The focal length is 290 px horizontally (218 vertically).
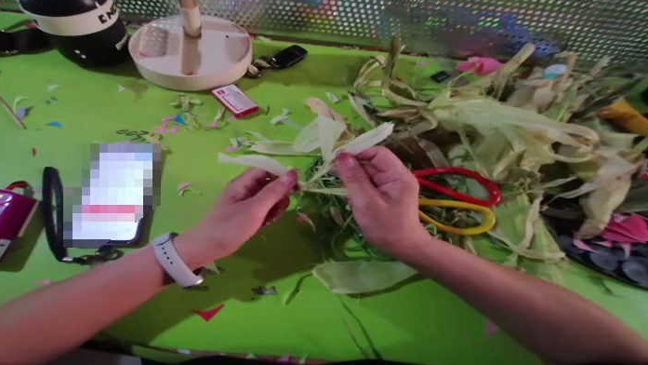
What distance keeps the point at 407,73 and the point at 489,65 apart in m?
0.16

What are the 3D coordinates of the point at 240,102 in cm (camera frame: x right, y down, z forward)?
(-12.0, -15.3, 39.6)

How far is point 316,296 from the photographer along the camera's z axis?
0.31 meters

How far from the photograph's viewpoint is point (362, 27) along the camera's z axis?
519 millimetres

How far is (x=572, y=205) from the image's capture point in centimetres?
45.3

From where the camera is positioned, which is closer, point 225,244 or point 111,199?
point 225,244

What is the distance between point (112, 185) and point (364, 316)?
347mm

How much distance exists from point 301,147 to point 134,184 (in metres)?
0.23

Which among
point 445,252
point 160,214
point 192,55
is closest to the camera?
point 445,252

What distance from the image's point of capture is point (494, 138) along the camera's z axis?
0.39m

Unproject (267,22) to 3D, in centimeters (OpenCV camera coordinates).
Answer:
(-9.8, -36.5, 47.8)

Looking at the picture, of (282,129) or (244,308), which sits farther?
(282,129)

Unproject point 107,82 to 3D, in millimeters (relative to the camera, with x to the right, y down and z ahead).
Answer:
(-329, -204, 375)

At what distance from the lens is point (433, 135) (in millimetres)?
447

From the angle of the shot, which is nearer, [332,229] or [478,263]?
[478,263]

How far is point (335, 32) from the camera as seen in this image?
0.51 m

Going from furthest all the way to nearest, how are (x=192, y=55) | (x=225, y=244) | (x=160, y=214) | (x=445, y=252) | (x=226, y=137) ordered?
(x=192, y=55) → (x=226, y=137) → (x=160, y=214) → (x=445, y=252) → (x=225, y=244)

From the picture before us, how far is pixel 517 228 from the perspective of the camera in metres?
0.41

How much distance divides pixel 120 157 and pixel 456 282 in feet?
1.30

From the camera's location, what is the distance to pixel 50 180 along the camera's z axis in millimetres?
287

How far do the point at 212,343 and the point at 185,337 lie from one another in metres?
0.03

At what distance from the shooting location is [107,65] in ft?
1.23

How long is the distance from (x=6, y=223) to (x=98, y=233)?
0.314ft
